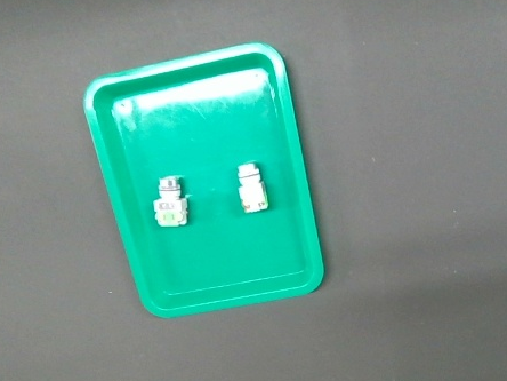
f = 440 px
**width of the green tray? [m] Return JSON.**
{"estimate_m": 0.263}

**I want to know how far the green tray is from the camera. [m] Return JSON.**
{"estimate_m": 0.587}

